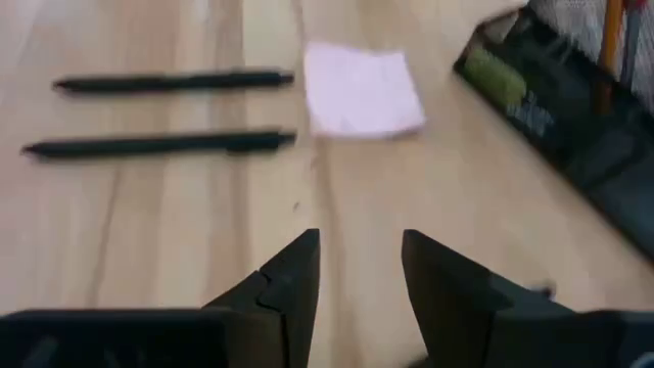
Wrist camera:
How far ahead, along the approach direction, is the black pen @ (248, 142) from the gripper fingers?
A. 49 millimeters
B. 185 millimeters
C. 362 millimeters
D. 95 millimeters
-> D
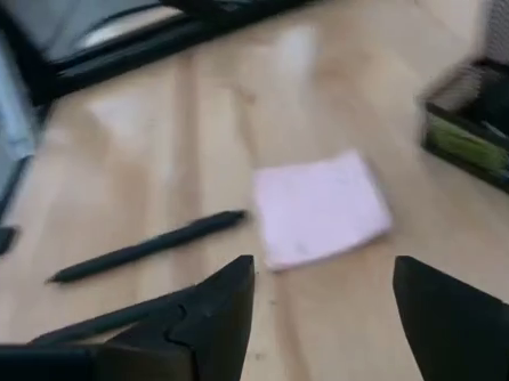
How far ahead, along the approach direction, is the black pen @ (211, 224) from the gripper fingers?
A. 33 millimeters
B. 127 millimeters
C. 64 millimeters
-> B
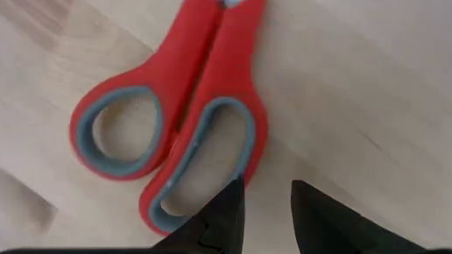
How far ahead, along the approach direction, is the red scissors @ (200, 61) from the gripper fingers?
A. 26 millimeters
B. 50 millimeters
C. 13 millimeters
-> C
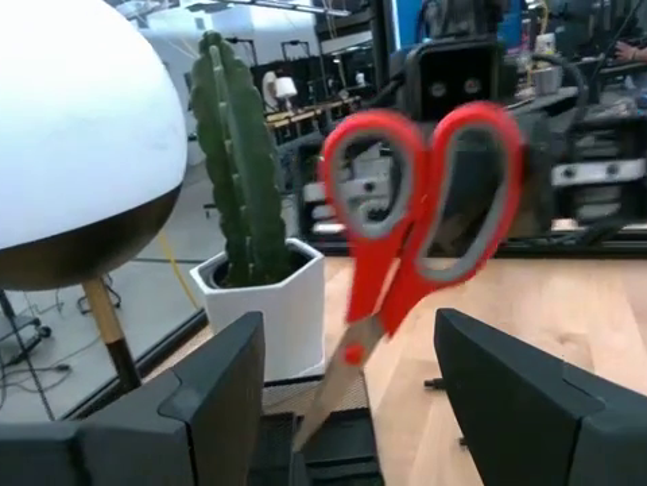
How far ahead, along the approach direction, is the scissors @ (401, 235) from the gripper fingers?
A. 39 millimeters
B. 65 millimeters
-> B
